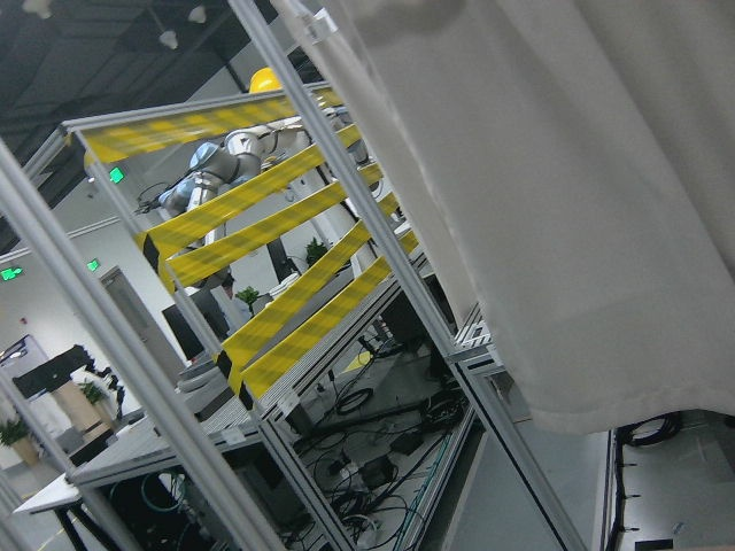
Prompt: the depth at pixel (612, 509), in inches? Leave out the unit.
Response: 47.0

